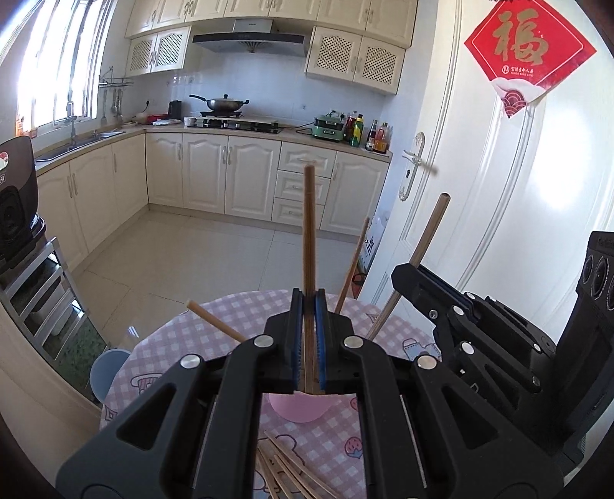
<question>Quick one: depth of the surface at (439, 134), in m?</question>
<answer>around 0.590 m</answer>
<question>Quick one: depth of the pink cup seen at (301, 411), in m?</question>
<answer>around 0.197 m</answer>
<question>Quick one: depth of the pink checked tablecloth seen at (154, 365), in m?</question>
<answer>around 0.238 m</answer>
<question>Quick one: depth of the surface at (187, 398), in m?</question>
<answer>around 0.047 m</answer>
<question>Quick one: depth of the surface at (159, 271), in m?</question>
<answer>around 1.280 m</answer>
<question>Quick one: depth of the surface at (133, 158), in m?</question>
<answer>around 1.437 m</answer>
